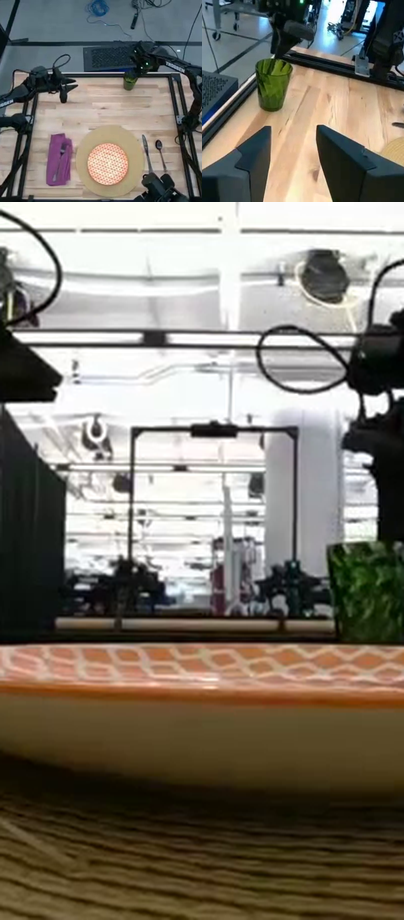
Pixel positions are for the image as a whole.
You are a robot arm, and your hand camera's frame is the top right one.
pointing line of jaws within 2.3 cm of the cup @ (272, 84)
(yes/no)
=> No
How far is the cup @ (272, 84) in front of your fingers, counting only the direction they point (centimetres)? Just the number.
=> 32.4
